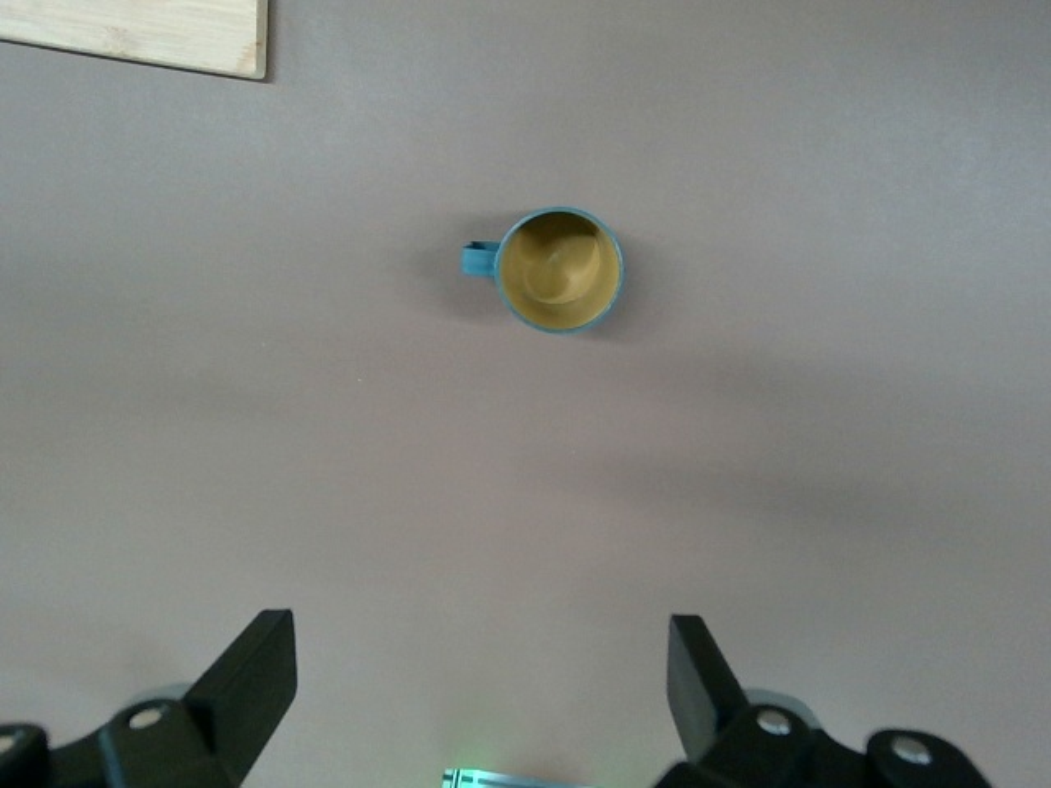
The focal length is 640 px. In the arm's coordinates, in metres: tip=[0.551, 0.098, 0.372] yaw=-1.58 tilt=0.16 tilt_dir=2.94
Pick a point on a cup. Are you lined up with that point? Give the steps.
Cup: at (555, 266)
Going straight down, the gripper lands at: (525, 344)
Error right in the image: about 0.024 m
Error up in the image: about 0.063 m
Image right, in the arm's axes = (cos(yaw), sin(yaw)) = (cos(-1.58), sin(-1.58)) = (-0.009, -1.000)
Image up, in the arm's axes = (-sin(yaw), cos(yaw)) = (1.000, -0.009)
Move = error right * image right + error up * image up = 0.024 * (-0.009, -1.000) + 0.063 * (1.000, -0.009) = (0.063, -0.025) m
Goal = tip + move = (0.551, 0.098) + (0.063, -0.025) = (0.614, 0.073) m
Distance to move = sqrt(0.063^2 + (-0.025)^2) = 0.068 m
Lined up (within 0.02 m)? 0.068 >= 0.02, so no
